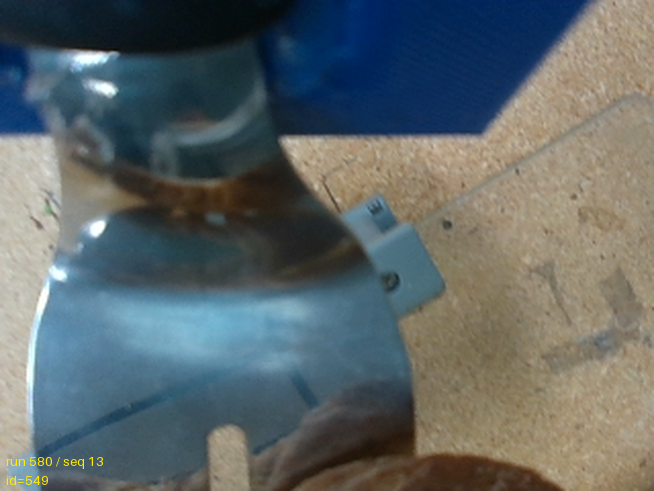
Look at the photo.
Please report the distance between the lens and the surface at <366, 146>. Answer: Approx. 24.1 centimetres.
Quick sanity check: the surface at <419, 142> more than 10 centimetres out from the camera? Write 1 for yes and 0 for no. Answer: 1
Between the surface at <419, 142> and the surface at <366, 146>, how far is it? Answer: Approx. 2.0 centimetres.
